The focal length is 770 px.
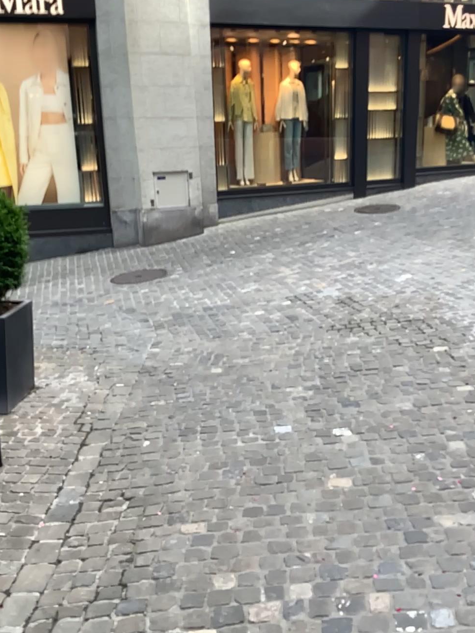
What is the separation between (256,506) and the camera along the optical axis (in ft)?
10.8

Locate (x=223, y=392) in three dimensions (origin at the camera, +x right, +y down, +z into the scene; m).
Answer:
(-0.08, 0.47, 4.74)

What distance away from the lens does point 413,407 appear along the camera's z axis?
166 inches

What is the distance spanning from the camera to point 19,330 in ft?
15.9

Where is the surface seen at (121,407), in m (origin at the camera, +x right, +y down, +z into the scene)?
(-0.69, 0.54, 4.64)

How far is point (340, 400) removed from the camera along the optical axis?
445cm

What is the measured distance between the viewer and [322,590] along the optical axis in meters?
2.61

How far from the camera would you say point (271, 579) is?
272 cm

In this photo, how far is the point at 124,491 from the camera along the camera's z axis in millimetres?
3560

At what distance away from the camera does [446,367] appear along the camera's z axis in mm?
4783

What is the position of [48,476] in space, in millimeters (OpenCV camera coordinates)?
(-912, 776, 3776)

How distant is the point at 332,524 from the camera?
3.06 meters
